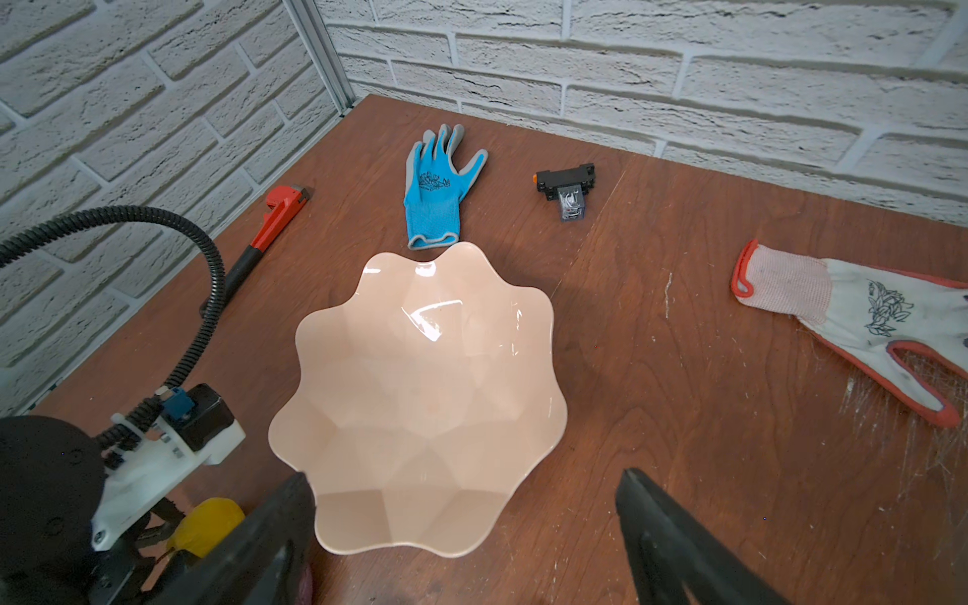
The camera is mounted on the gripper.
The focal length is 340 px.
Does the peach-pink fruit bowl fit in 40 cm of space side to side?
Yes
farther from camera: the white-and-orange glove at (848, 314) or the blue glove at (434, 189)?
blue glove
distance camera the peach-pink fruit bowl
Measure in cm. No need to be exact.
35
